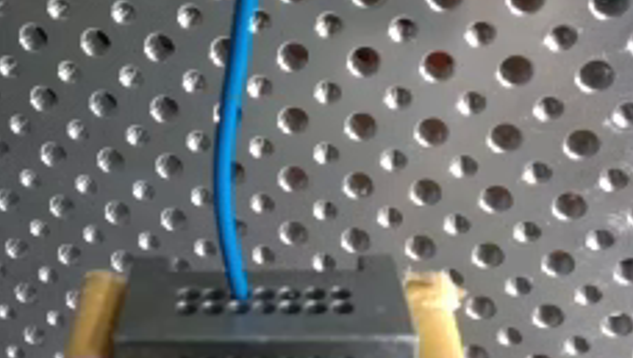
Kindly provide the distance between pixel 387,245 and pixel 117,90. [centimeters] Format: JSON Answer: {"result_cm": 9.7}
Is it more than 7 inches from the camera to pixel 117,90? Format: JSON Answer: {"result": true}
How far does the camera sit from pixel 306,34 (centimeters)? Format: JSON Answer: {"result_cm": 23.1}
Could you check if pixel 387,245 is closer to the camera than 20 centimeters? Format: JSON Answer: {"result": false}
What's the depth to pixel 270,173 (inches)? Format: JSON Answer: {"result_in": 10.1}
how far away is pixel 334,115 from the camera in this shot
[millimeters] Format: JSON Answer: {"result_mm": 243}
